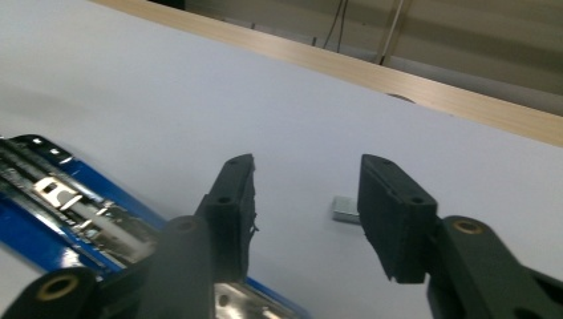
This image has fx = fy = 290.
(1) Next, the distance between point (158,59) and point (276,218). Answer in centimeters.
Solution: 22.5 cm
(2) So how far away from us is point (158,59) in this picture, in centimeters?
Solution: 29.9 cm
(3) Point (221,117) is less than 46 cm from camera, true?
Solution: yes
